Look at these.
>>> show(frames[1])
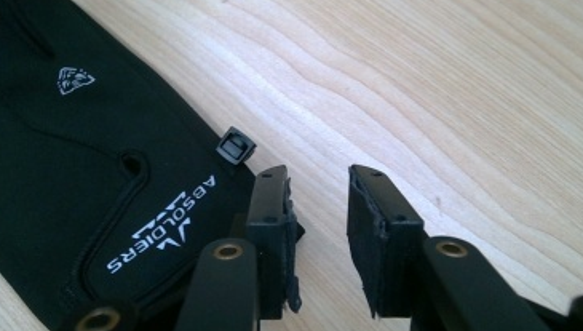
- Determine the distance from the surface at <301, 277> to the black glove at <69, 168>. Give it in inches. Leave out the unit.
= 4.4
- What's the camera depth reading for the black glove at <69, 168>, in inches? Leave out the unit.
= 5.8
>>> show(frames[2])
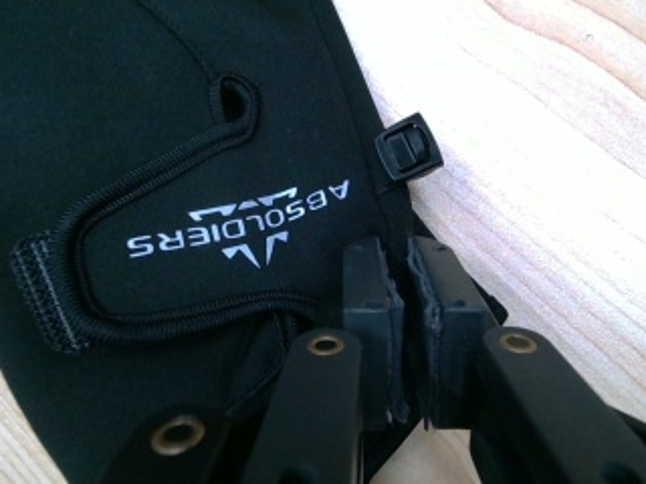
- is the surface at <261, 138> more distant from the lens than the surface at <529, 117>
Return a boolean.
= false
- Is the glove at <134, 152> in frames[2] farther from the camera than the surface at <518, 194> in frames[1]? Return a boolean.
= false
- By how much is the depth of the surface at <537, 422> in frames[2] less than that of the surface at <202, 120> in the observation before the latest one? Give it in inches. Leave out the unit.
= 4.5
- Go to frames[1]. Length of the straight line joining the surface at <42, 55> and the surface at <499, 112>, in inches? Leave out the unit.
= 9.5
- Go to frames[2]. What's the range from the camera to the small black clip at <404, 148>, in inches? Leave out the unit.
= 3.5
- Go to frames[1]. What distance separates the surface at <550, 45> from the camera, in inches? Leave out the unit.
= 8.4
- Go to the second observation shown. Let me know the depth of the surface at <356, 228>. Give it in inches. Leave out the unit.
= 3.7
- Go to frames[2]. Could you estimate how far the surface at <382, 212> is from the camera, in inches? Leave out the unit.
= 3.7
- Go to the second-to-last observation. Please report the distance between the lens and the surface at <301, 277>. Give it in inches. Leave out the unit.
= 6.3
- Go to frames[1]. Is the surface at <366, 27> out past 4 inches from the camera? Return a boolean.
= true
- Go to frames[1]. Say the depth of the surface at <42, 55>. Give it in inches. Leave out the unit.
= 6.5
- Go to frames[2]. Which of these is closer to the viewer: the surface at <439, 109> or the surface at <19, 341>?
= surface at <19, 341>
